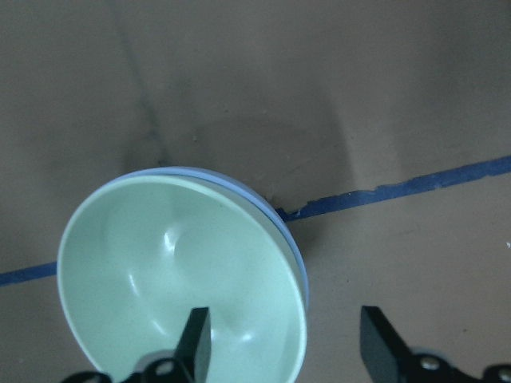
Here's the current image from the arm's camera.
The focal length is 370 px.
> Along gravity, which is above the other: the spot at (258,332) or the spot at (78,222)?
spot at (78,222)
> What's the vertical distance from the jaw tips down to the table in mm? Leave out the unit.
84
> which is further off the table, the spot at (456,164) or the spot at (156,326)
spot at (156,326)
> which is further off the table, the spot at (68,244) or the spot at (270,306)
spot at (68,244)
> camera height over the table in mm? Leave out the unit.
218
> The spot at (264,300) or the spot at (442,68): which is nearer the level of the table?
spot at (442,68)
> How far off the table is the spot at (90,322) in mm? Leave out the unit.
48
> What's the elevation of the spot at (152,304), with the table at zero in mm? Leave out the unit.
19
